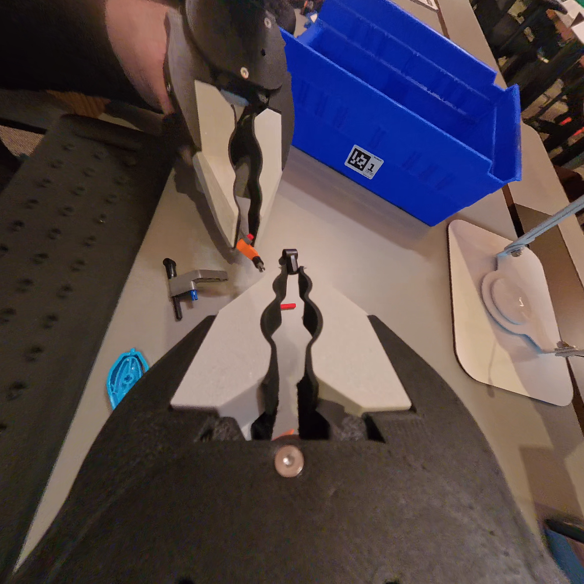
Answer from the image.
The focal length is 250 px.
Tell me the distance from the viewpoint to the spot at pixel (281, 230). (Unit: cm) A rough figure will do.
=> 27 cm.
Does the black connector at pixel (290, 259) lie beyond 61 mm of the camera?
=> Yes.
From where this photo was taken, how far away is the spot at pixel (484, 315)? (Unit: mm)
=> 302 mm.
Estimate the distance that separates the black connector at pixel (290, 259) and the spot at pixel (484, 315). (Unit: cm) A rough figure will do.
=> 29 cm.
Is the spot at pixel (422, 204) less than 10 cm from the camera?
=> No.
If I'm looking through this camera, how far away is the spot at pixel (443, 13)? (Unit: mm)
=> 728 mm.
